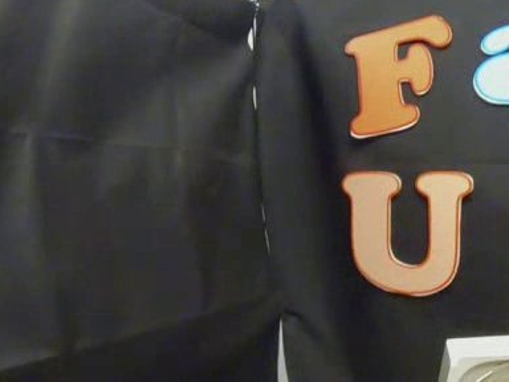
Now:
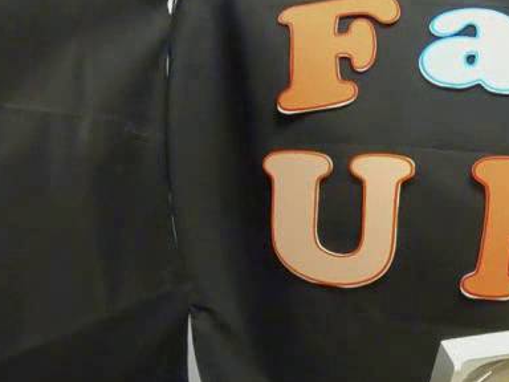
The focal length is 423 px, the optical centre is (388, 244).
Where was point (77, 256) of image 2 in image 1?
[172, 265]
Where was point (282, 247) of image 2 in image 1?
[361, 259]
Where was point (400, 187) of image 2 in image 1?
[461, 202]
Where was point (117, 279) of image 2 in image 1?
[210, 285]
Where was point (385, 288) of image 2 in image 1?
[451, 297]
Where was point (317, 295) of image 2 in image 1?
[393, 302]
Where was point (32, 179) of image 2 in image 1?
[130, 202]
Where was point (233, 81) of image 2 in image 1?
[312, 109]
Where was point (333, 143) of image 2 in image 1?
[401, 163]
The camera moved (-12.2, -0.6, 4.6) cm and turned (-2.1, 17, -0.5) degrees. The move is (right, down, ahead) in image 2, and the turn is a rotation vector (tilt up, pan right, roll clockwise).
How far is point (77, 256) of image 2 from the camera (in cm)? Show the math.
Same point in image 1: (172, 265)
Lens distortion: too large to triangulate
Depth ≈ 55.7 cm
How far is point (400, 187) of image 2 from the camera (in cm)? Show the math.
Same point in image 1: (461, 202)
Lens distortion: too large to triangulate
Depth ≈ 80.0 cm
